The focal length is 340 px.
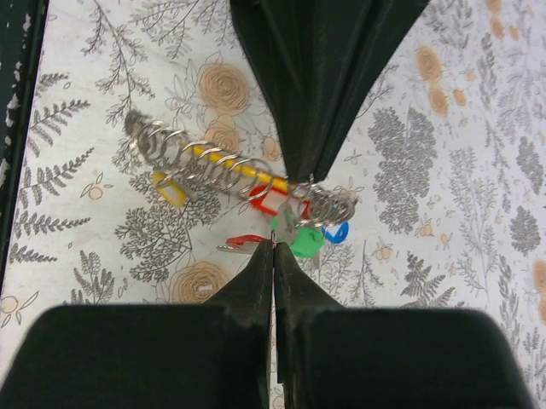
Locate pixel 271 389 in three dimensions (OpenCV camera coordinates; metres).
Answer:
(-0.001, 0.045, 0.082)

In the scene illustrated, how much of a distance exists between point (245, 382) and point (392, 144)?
11.61 inches

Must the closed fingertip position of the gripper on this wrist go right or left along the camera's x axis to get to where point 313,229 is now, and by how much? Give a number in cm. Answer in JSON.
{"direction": "right", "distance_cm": 2.1}

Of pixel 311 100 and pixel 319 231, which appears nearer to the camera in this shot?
pixel 311 100

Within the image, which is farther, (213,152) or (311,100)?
(213,152)

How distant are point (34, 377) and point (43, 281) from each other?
18.8cm

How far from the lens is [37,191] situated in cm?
18.6

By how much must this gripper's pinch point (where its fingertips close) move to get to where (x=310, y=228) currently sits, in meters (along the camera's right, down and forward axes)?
(0.020, -0.007, 0.032)

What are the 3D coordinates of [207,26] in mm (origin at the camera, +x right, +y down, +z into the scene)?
(-50, -134, 245)

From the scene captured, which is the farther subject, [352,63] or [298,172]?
[298,172]

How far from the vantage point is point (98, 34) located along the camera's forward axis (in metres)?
0.211

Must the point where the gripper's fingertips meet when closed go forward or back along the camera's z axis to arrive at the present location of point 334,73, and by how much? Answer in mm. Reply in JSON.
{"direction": "back", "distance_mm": 41}

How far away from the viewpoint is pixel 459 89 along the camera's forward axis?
14.58 inches

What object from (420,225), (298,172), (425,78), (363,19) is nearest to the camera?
(363,19)

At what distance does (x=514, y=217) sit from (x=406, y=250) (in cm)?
18.1

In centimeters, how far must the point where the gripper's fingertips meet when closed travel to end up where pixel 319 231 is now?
4.5

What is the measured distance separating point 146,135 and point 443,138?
0.307 metres

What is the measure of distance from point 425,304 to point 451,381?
1.020 ft

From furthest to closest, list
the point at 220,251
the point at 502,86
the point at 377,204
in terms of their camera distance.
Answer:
the point at 502,86 > the point at 377,204 > the point at 220,251

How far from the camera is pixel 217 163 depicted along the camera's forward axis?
0.508ft

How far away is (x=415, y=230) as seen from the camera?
0.313m

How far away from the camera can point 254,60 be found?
139mm

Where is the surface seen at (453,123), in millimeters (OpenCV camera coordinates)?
(192, -92, 358)

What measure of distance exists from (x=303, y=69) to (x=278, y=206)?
6.8 cm

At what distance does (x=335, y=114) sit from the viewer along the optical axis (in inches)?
4.81

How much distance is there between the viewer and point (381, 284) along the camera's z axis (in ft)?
0.941

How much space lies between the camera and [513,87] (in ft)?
1.382
